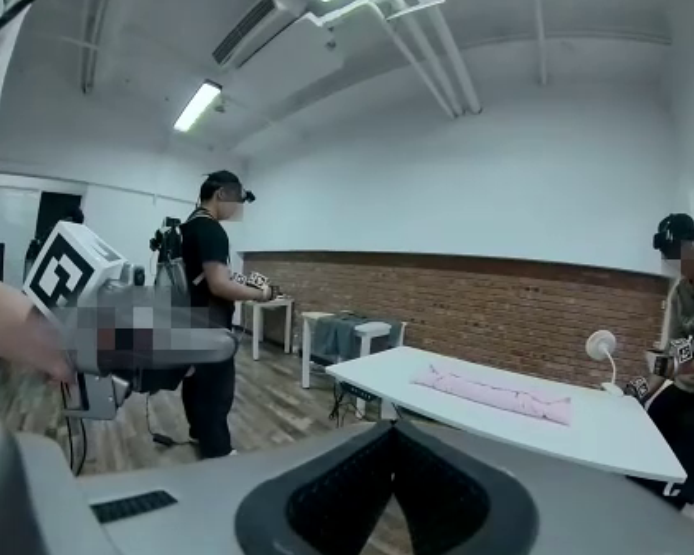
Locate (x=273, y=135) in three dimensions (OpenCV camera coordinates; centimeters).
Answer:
(-113.9, -212.4, 353.3)

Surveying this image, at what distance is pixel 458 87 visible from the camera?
5.831 ft

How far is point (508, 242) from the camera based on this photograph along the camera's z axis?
168.2cm

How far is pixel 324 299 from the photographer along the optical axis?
3076mm

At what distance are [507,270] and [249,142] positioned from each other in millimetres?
4136

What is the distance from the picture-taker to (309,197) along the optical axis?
3.223 meters

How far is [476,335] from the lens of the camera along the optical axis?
1.895 meters

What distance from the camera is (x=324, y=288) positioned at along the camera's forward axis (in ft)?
10.143

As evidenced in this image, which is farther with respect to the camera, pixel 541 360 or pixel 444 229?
pixel 444 229

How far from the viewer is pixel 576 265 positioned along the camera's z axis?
1.343m

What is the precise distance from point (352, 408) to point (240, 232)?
3.709 metres

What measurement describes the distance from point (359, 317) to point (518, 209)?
1.637 m

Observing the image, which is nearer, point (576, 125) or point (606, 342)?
point (606, 342)

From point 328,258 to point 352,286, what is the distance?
529 mm

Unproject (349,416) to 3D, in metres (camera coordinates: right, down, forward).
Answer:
(-0.009, 1.086, 1.784)

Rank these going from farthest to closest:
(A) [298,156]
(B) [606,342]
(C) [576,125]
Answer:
(A) [298,156], (C) [576,125], (B) [606,342]

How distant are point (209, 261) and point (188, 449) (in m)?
1.182

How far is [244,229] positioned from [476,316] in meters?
3.982

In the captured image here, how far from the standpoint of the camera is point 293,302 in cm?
346.6

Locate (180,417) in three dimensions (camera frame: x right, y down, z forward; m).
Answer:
(-1.300, 1.008, 1.582)

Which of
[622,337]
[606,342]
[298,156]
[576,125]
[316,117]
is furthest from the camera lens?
[298,156]

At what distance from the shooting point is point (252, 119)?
10.385ft
